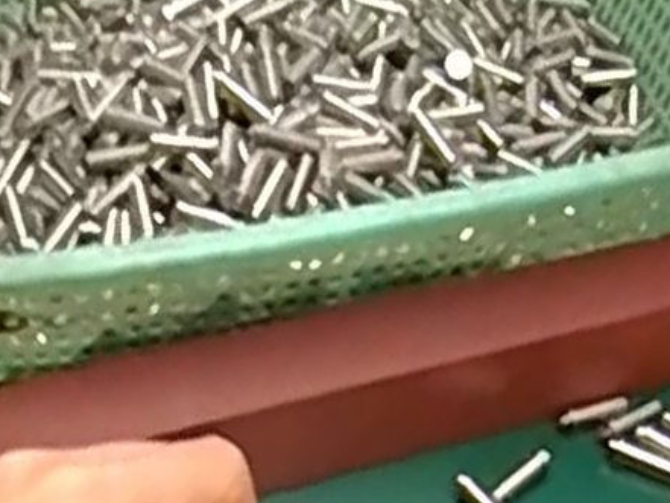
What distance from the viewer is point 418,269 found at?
33.5 cm

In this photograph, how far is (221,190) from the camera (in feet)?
1.083

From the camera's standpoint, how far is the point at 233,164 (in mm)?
330

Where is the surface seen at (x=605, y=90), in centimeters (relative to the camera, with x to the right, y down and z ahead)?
(9.2, -5.5, 41.2)

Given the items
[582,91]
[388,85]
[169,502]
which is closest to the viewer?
[169,502]

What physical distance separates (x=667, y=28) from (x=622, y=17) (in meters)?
0.026

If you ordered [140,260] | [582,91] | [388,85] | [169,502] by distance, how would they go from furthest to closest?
[582,91] > [388,85] > [140,260] > [169,502]

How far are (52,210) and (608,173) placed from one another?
15.7 centimetres

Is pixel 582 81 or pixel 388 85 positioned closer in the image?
pixel 388 85

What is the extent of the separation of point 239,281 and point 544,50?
164mm

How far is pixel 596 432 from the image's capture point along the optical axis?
33.9 cm

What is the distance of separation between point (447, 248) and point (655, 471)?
0.083 m

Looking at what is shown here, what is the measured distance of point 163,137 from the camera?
1.113ft

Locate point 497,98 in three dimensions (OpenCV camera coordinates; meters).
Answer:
(0.054, -0.051, 0.403)

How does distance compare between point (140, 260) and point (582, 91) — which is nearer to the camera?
point (140, 260)

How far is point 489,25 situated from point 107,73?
0.482ft

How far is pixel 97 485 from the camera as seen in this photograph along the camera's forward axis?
24.6cm

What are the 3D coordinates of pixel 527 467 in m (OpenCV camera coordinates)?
(0.052, 0.058, 0.329)

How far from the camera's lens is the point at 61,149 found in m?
0.358

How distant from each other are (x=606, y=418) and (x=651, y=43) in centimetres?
14.5

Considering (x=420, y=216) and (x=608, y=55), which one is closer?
(x=420, y=216)

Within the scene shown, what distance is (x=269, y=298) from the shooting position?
327 mm

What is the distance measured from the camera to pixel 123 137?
350 mm
